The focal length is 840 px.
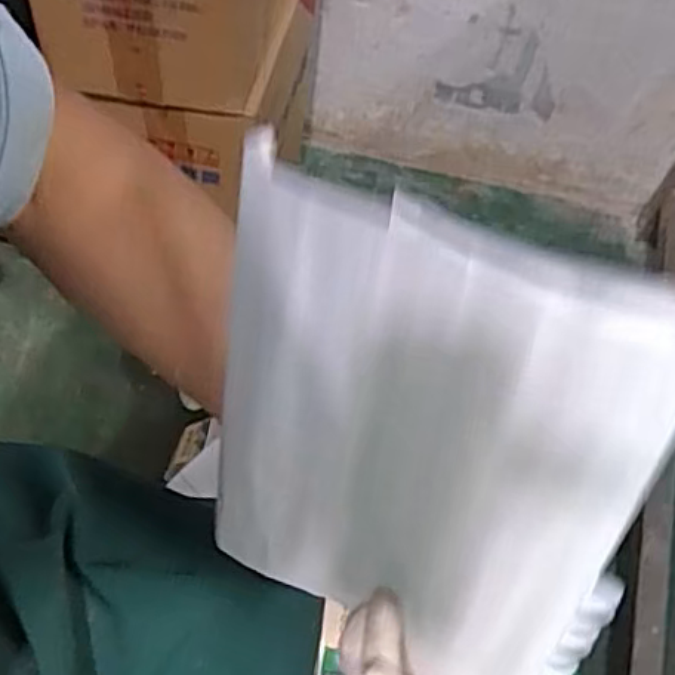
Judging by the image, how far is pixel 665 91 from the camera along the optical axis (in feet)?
4.683

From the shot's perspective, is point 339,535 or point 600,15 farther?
point 600,15

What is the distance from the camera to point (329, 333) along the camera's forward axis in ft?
0.943

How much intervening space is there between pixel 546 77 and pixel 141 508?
1185mm

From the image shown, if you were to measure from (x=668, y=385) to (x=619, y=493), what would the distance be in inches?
1.48

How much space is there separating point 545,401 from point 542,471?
0.024m

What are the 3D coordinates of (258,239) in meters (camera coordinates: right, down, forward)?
(-0.027, -0.031, 0.281)

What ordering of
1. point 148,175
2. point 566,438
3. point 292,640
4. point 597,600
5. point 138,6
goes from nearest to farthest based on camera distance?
point 566,438, point 597,600, point 148,175, point 292,640, point 138,6

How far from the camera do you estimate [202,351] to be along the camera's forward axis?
360mm

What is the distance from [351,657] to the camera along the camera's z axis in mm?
370

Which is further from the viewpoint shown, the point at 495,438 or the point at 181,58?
the point at 181,58

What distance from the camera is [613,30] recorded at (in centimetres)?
137.9

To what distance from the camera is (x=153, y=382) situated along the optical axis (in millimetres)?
1284

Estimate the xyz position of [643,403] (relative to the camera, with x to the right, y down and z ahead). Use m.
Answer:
(0.085, 0.020, 0.246)

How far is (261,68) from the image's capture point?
3.398 feet

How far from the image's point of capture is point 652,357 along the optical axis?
0.240 meters

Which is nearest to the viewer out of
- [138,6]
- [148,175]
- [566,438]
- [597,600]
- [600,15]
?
[566,438]

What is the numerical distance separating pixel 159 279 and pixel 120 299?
0.074ft

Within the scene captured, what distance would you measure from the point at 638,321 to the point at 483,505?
0.081 m

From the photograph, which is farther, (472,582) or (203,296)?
(203,296)

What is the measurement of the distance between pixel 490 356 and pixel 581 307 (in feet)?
0.099

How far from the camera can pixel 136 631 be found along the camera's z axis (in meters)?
0.415

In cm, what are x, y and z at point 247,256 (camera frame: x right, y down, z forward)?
(-3.1, -2.6, 28.9)
